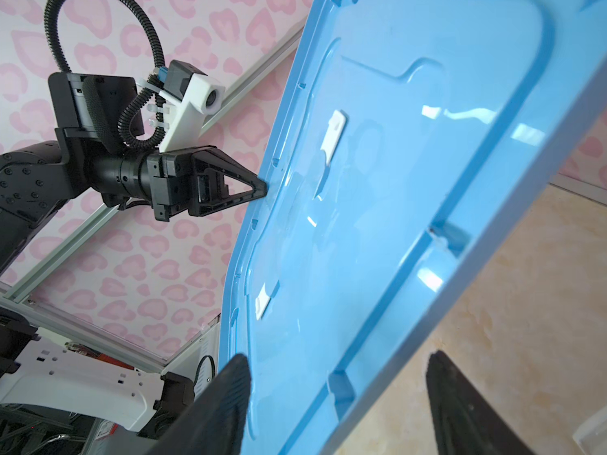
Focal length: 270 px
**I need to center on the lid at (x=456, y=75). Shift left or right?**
right

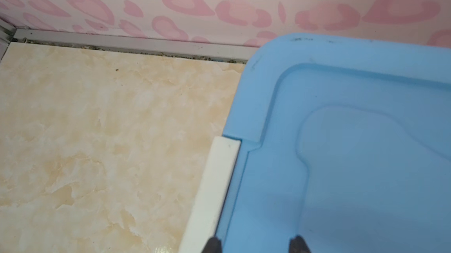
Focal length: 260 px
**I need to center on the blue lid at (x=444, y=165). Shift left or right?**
right

